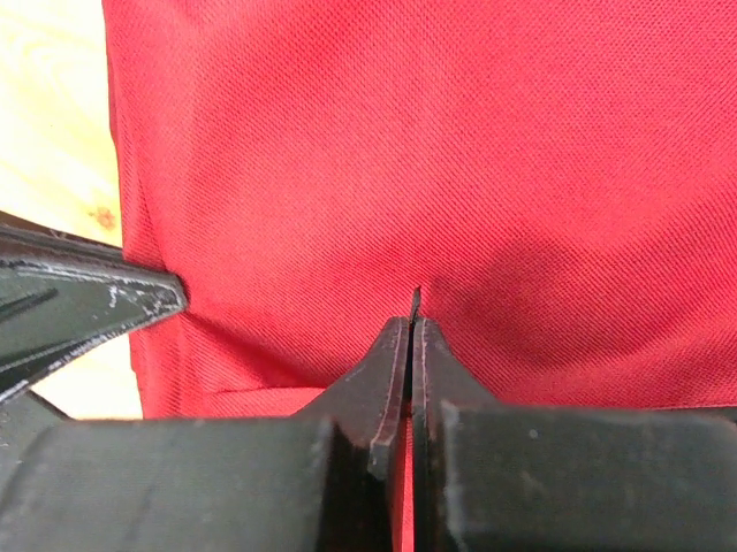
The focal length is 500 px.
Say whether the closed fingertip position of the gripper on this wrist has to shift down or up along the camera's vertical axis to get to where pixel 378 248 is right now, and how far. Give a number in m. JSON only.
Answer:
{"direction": "up", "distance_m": 0.025}

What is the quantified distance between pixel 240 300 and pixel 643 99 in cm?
13.3

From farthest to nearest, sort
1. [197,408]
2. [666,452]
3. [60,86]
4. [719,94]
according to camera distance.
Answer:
[60,86]
[197,408]
[719,94]
[666,452]

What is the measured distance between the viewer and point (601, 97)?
0.414ft

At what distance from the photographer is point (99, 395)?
0.303m

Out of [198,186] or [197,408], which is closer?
[198,186]

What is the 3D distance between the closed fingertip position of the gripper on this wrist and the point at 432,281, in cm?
2.0

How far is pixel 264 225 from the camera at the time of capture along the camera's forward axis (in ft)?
0.503

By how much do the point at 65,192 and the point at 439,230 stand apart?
0.798ft

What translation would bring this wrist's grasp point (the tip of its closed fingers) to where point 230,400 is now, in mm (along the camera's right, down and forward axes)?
(-54, 26, 25)

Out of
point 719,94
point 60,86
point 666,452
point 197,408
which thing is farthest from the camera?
point 60,86

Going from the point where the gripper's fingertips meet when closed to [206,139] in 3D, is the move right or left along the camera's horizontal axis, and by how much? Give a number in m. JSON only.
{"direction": "left", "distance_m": 0.053}

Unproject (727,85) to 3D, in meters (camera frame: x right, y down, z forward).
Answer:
(0.096, -0.051, 0.123)

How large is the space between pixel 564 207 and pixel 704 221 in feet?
0.130

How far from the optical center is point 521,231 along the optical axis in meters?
0.137

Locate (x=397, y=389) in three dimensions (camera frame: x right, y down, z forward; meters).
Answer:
(0.006, 0.021, 0.093)

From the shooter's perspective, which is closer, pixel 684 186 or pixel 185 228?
pixel 684 186

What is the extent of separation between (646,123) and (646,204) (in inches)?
0.86

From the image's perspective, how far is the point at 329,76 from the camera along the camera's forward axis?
136 millimetres

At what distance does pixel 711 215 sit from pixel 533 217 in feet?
0.164

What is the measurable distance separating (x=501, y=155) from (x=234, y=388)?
11.7 centimetres

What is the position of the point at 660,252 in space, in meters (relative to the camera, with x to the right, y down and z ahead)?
(0.083, -0.007, 0.134)

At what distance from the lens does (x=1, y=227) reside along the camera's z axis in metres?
0.138

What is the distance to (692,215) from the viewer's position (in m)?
0.131

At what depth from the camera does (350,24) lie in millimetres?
131

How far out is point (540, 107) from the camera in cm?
12.9

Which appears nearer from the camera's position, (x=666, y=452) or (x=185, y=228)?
(x=666, y=452)
